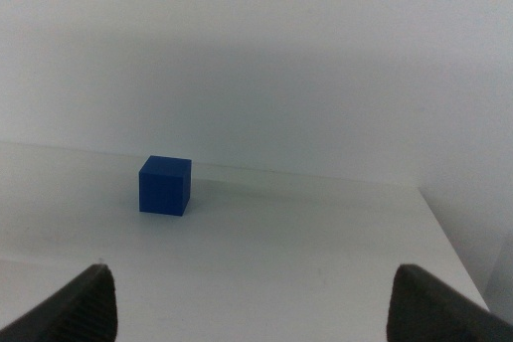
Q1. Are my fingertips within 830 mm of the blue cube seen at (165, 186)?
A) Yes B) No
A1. A

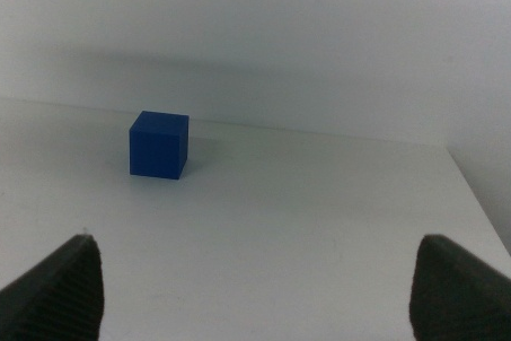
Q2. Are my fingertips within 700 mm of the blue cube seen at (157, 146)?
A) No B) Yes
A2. B

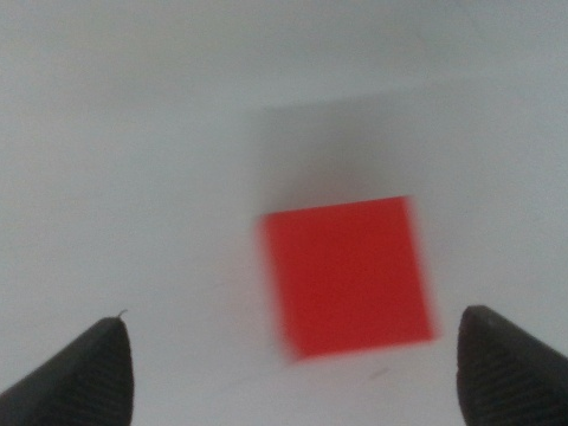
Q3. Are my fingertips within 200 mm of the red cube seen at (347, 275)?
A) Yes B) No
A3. A

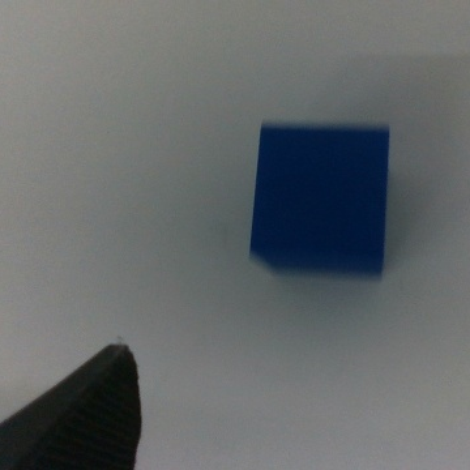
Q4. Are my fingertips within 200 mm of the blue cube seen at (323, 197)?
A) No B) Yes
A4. B

